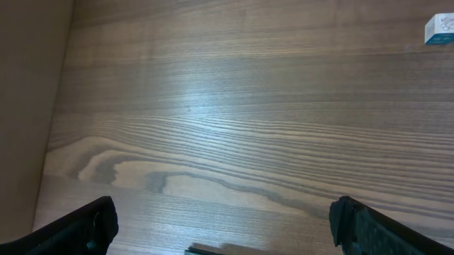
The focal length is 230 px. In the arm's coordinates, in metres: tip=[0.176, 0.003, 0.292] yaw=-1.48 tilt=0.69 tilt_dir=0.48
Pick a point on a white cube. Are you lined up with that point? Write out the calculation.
White cube: pixel (440, 24)
Spot straight below the gripper: (280, 179)
Offset right in the image ≈ 0.230 m
Offset up in the image ≈ 0.221 m
Image right, in the arm's axes = (cos(yaw), sin(yaw)) = (cos(-1.48), sin(-1.48)) = (0.091, -0.996)
Image up, in the arm's axes = (-sin(yaw), cos(yaw)) = (0.996, 0.091)
Move = offset right * image right + offset up * image up = 0.230 * (0.091, -0.996) + 0.221 * (0.996, 0.091) = (0.241, -0.209) m
Target = tip + move = (0.176, 0.003) + (0.241, -0.209) = (0.417, -0.206) m
Distance to move = sqrt(0.241^2 + (-0.209)^2) = 0.319 m
Lined up (within 0.02 m)? 0.319 >= 0.02, so no
